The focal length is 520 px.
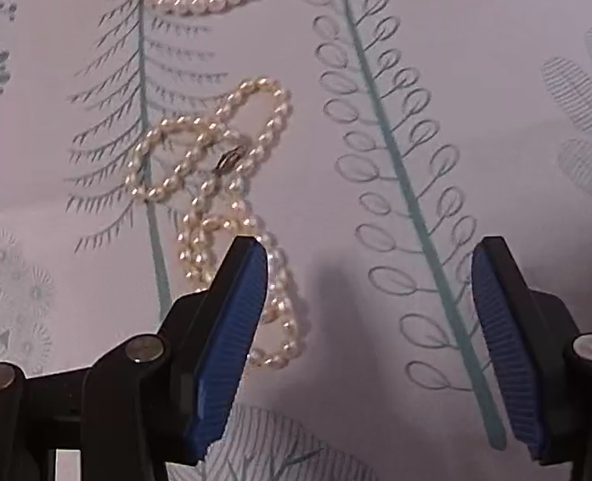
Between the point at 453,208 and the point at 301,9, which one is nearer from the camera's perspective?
the point at 453,208

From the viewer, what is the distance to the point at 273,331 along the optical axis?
16.0 centimetres

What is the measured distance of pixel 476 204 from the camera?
169 millimetres

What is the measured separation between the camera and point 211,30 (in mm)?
192

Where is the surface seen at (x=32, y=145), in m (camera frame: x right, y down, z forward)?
(-0.101, -0.030, 0.180)

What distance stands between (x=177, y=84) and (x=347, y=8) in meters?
0.075

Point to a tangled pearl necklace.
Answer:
[224,201]

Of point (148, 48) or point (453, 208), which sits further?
point (148, 48)

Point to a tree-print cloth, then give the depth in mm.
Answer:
(470,48), 187 mm

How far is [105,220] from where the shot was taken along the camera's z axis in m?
0.171

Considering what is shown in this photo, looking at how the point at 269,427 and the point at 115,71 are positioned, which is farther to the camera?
the point at 115,71

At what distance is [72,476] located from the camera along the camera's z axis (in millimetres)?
148

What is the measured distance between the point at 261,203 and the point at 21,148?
0.096m

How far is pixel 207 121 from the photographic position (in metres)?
0.179

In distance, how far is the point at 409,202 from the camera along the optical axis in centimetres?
17.0

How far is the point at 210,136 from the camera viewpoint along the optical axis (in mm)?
176

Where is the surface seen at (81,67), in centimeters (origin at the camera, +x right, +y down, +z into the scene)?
(-8.7, -6.4, 18.9)

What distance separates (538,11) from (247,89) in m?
0.130

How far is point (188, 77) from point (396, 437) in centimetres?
14.3
